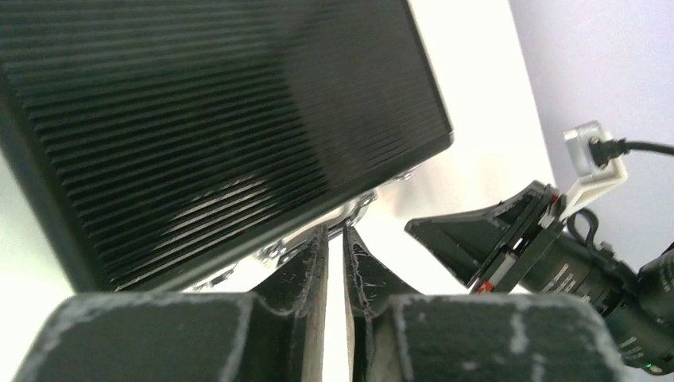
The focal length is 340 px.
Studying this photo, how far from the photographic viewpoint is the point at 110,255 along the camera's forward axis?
0.500 ft

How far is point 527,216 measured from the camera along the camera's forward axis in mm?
255

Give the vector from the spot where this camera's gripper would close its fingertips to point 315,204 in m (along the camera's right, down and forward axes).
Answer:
(-0.013, -0.010, 0.069)

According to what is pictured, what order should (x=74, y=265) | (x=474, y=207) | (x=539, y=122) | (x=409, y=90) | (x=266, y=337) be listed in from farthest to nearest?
(x=539, y=122), (x=474, y=207), (x=409, y=90), (x=74, y=265), (x=266, y=337)

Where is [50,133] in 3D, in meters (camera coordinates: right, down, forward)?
(-0.123, -0.025, 0.144)

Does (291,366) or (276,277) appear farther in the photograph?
(276,277)

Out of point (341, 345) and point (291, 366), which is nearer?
point (291, 366)

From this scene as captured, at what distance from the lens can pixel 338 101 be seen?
23.6 cm

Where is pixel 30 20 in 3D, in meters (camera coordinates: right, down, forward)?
(-0.131, -0.073, 0.144)

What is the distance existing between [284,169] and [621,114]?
582mm

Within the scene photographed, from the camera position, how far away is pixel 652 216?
54.7 centimetres

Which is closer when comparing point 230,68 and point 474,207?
point 230,68

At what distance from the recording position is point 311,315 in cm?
7.3

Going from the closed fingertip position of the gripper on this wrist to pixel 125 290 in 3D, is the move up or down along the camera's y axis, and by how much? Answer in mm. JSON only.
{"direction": "down", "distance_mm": 27}

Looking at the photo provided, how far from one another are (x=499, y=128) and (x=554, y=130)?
0.187m

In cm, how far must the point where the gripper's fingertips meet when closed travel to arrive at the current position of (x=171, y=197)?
8.5

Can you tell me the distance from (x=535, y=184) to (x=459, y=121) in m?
0.187

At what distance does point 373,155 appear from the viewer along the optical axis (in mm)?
250

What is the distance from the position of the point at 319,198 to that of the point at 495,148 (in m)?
0.356

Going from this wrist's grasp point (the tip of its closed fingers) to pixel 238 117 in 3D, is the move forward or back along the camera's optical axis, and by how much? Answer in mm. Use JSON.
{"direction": "forward", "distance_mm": 44}

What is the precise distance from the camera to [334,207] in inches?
9.01

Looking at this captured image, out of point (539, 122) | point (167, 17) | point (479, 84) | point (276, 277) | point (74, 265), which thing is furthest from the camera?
point (539, 122)

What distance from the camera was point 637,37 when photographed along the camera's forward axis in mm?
485

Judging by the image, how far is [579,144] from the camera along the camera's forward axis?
23.6cm

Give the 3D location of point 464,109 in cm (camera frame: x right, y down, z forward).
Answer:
(16.3, -10.7, 44.2)

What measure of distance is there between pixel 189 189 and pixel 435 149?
19.8 cm

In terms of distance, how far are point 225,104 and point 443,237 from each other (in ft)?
0.713
